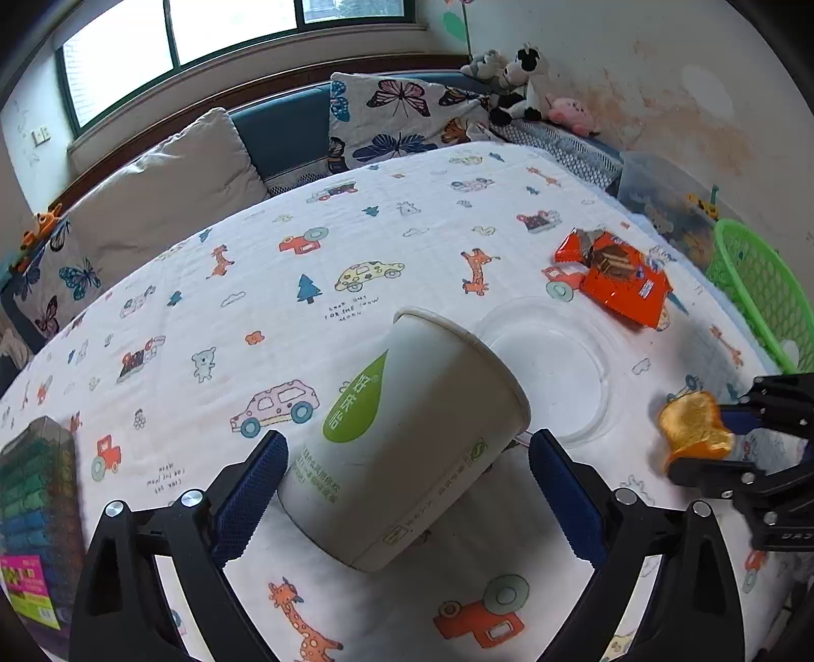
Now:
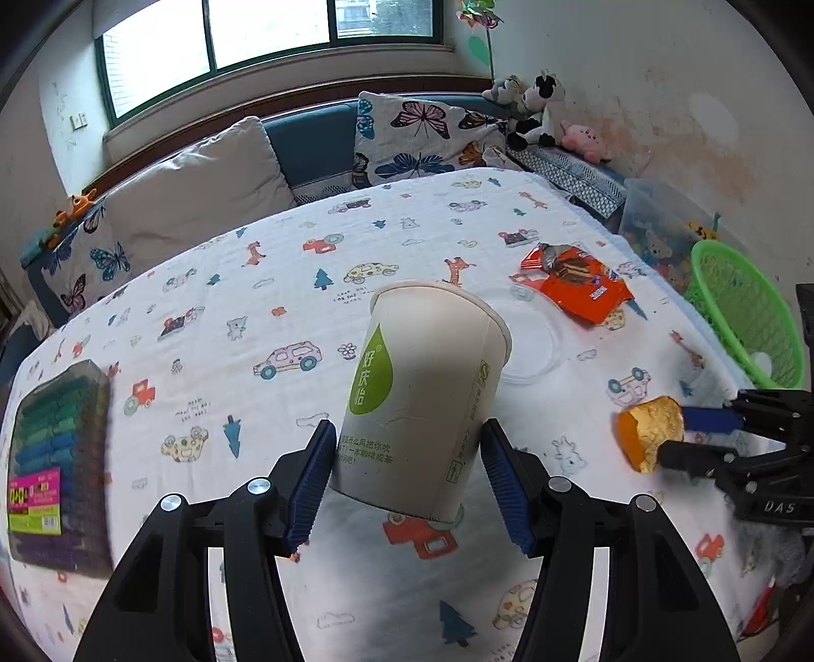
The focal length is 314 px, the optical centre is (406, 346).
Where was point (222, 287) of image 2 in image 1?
[184, 308]
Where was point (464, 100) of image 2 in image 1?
[441, 76]
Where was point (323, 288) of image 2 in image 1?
[310, 301]
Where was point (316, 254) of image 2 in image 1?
[296, 256]
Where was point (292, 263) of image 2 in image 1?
[267, 269]
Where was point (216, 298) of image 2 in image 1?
[178, 323]
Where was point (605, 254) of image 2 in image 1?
[633, 238]
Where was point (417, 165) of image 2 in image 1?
[398, 146]
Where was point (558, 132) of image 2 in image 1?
[543, 105]
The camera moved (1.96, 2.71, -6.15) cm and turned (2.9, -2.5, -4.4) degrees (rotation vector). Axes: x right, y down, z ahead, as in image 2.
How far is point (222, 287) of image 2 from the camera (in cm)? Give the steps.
Match in image 1: (184, 308)
Lens distortion: too large to triangulate
Depth: about 28.6 cm
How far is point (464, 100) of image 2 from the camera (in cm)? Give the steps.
Match in image 1: (441, 76)
Lens distortion: too large to triangulate
Depth: about 96.4 cm
